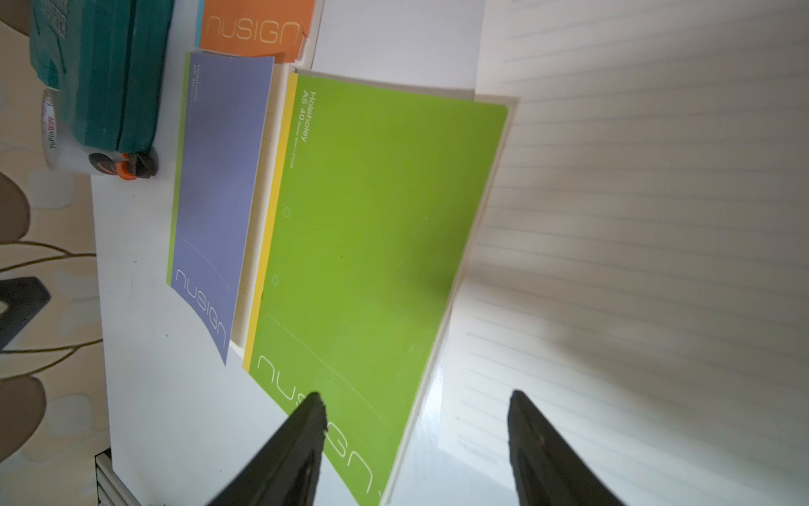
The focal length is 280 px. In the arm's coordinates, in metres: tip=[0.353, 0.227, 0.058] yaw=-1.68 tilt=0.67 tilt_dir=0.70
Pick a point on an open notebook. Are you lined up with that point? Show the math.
Open notebook: pixel (634, 219)
Where the gripper would land if lowered vertically: (459, 359)
Error right in the image ≈ 0.067 m
Error up in the image ≈ 0.062 m
Image right, in the arm's axes = (cos(yaw), sin(yaw)) = (cos(-1.68), sin(-1.68)) = (-0.109, -0.994)
Image up, in the arm's axes = (-sin(yaw), cos(yaw)) = (0.994, -0.109)
Move = error right * image right + error up * image up = 0.067 * (-0.109, -0.994) + 0.062 * (0.994, -0.109) = (0.054, -0.073) m
Goal = tip + move = (0.353, 0.227) + (0.054, -0.073) = (0.407, 0.154) m
Distance to move = sqrt(0.054^2 + (-0.073)^2) = 0.091 m
Lined up (within 0.02 m)? 0.091 >= 0.02, so no
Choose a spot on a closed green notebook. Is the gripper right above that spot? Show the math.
Closed green notebook: pixel (372, 219)
Where the gripper would land if lowered vertically: (459, 359)
Error right in the image ≈ -0.049 m
Error up in the image ≈ 0.065 m
Image right, in the arm's axes = (cos(yaw), sin(yaw)) = (cos(-1.68), sin(-1.68)) = (-0.109, -0.994)
Image up, in the arm's axes = (-sin(yaw), cos(yaw)) = (0.994, -0.109)
Move = error right * image right + error up * image up = -0.049 * (-0.109, -0.994) + 0.065 * (0.994, -0.109) = (0.070, 0.042) m
Goal = tip + move = (0.353, 0.227) + (0.070, 0.042) = (0.423, 0.269) m
Distance to move = sqrt(0.070^2 + 0.042^2) = 0.082 m
Lined up (within 0.02 m)? 0.082 >= 0.02, so no
